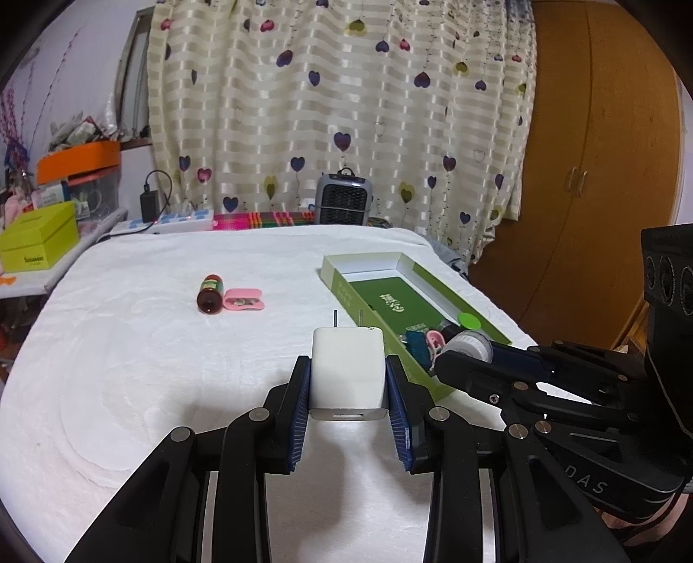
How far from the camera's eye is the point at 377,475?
0.169 metres

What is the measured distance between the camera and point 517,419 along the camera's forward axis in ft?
0.252

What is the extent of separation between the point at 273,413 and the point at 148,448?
0.167 metres

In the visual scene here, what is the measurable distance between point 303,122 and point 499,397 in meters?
0.774

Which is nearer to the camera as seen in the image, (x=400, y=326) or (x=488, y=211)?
(x=400, y=326)

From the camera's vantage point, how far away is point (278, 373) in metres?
0.239

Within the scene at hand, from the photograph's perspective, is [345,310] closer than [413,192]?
Yes

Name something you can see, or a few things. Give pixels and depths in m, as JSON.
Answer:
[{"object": "curtain", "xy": [338, 108], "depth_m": 0.670}]

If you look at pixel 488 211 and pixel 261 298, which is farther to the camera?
pixel 488 211

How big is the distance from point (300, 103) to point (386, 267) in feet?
1.795

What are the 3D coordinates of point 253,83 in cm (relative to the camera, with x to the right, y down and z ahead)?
(-26.1, -59.4, 54.4)

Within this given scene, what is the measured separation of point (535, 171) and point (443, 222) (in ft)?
1.552

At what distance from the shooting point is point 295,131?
63.9 cm

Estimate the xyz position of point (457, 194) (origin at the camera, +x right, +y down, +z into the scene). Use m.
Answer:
(0.451, -0.400, 0.956)

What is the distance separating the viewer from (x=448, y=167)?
0.921 metres

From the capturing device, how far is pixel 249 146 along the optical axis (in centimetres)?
63.9

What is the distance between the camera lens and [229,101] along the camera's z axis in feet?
1.705

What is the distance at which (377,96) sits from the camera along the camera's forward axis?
664 mm
